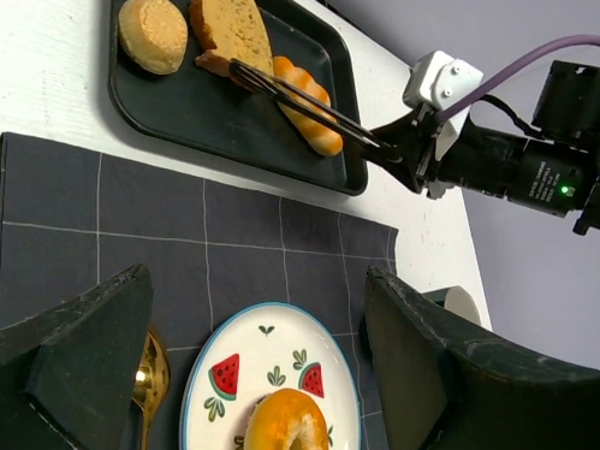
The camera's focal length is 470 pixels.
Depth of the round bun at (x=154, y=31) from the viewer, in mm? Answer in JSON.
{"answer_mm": 380}
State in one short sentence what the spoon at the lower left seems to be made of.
The spoon seems to be made of gold-coloured metal.
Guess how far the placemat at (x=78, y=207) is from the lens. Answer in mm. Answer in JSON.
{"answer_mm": 331}
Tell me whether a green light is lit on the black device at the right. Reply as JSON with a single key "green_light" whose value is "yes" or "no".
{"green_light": "yes"}
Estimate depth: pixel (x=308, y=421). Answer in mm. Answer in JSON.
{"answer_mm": 385}
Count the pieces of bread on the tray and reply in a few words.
Three pieces
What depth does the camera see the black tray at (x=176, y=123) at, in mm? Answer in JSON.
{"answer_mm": 419}
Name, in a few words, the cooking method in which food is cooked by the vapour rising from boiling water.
Steaming
